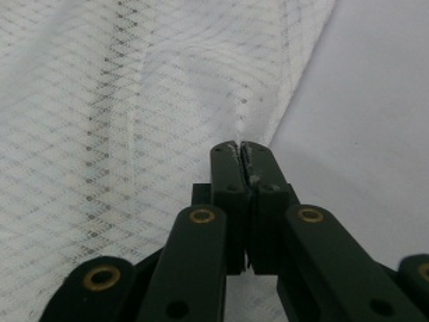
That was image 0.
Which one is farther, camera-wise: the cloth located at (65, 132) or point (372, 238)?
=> the cloth located at (65, 132)
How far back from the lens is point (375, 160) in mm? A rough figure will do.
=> ~107mm
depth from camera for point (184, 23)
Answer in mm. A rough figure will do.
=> ~153mm
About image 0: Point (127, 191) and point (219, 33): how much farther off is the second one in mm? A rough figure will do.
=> ~42mm
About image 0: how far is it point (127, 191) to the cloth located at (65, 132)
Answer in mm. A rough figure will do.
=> ~43mm
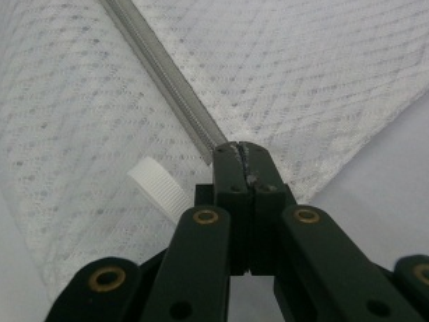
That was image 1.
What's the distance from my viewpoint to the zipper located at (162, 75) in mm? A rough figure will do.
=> ~118mm
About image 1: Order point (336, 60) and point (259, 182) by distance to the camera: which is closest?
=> point (259, 182)
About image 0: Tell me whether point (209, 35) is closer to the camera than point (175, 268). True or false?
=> false
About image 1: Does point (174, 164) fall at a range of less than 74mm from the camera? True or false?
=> false
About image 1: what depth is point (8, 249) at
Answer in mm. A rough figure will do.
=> ~122mm
